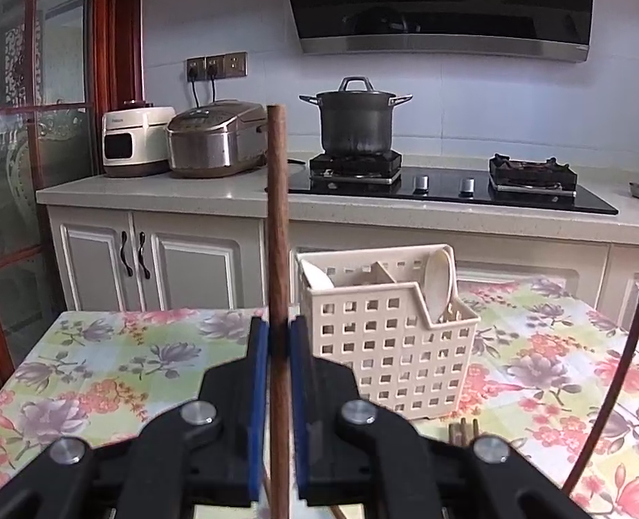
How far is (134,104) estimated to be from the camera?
1.278 m

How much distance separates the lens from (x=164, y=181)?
45.48 inches

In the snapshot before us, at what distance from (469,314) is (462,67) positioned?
1103 millimetres

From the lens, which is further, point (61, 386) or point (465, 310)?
point (61, 386)

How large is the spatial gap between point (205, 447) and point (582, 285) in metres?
0.891

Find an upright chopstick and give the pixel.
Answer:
[278,213]

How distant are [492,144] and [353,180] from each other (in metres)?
0.545

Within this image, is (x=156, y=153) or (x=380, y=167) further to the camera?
(x=156, y=153)

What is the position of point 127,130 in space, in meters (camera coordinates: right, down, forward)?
(-0.599, -0.402, 1.199)

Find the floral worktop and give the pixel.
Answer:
(626, 414)

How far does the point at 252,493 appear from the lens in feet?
0.212

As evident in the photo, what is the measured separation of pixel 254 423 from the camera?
77 millimetres

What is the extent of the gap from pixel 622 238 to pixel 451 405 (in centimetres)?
58.8

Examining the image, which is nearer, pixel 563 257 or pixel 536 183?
pixel 563 257

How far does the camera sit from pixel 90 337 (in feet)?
1.662

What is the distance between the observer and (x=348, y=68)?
130.2 centimetres

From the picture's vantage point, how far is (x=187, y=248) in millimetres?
1017

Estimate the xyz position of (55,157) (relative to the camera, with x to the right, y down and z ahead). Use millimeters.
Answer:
(-985, -372, 1345)

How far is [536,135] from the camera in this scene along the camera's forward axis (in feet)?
3.925
